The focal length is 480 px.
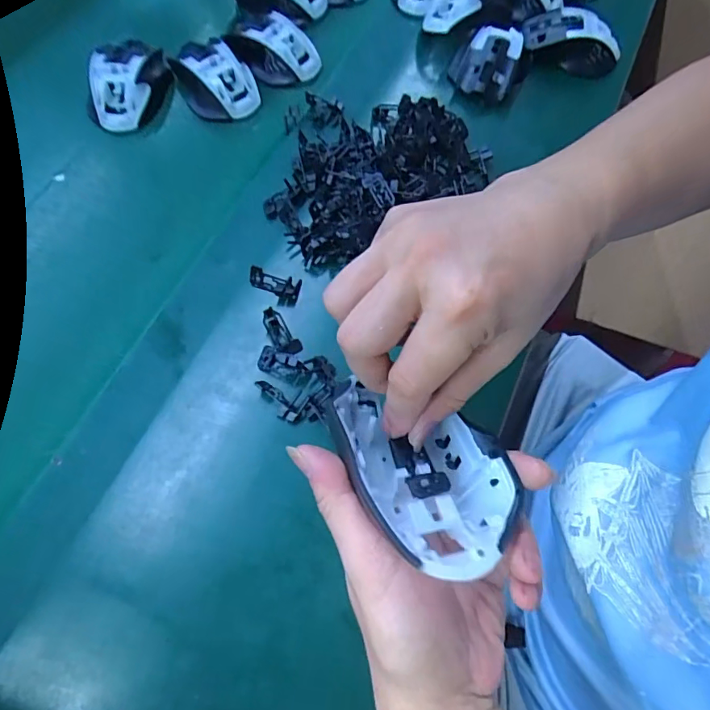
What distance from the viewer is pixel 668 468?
0.947 ft

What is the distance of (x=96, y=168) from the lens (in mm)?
496

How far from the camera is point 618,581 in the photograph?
0.885 feet

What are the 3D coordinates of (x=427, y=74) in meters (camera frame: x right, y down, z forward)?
(0.086, -0.332, 0.566)

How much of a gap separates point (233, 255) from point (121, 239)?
0.115 metres

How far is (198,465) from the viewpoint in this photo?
36.5cm

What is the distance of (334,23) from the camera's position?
614 millimetres

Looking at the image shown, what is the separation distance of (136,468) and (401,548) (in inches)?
9.93

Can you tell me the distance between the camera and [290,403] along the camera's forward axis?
382 millimetres

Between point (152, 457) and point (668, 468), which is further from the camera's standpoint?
point (152, 457)

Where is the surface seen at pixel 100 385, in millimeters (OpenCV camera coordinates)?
(-210, 25, 395)

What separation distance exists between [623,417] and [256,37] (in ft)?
1.799

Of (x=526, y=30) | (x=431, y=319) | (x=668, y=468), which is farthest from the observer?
(x=526, y=30)

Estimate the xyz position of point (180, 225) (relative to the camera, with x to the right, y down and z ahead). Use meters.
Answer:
(-0.168, -0.125, 0.460)

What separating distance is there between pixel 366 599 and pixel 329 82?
1.827 ft

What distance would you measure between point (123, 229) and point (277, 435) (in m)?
0.262

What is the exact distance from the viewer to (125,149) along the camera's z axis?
0.512 meters

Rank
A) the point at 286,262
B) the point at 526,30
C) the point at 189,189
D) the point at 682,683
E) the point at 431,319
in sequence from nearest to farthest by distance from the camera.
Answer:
the point at 431,319 → the point at 682,683 → the point at 286,262 → the point at 189,189 → the point at 526,30

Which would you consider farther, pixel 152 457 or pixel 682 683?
pixel 152 457

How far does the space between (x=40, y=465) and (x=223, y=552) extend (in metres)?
0.162

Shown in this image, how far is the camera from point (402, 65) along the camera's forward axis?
1.863 feet

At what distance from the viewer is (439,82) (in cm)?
54.5
